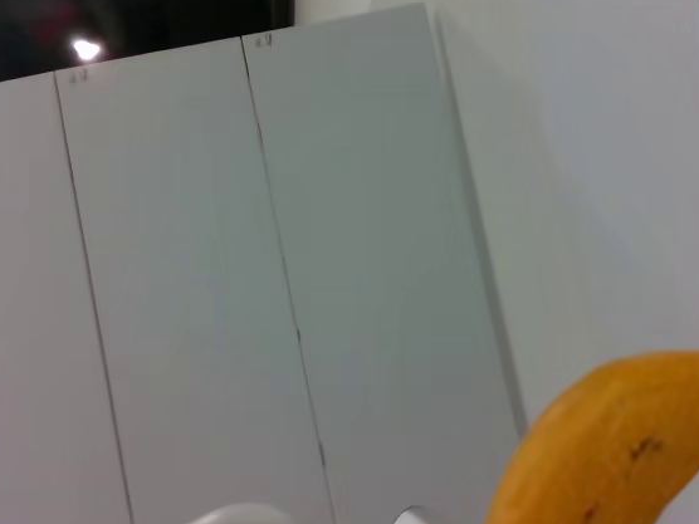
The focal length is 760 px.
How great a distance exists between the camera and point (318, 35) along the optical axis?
1.471 m

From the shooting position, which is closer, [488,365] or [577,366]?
[577,366]

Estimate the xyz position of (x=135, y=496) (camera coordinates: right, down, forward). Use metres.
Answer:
(-0.389, 0.428, 1.404)

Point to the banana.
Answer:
(615, 454)

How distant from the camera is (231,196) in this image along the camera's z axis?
145.0 centimetres

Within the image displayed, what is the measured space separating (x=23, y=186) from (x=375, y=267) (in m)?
0.687

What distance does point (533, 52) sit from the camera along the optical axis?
0.974m

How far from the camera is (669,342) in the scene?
0.766 metres

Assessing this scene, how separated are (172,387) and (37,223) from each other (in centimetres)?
40.7

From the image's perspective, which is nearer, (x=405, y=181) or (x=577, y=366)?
(x=577, y=366)

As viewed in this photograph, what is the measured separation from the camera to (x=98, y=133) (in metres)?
1.473

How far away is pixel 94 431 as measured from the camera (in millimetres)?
1417

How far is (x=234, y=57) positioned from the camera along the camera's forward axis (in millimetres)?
1476

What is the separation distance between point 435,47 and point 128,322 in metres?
0.782

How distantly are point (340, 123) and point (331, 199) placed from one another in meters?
0.147

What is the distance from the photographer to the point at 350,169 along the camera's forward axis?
1.445 metres

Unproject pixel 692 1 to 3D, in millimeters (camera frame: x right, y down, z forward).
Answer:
(276, -210, 614)
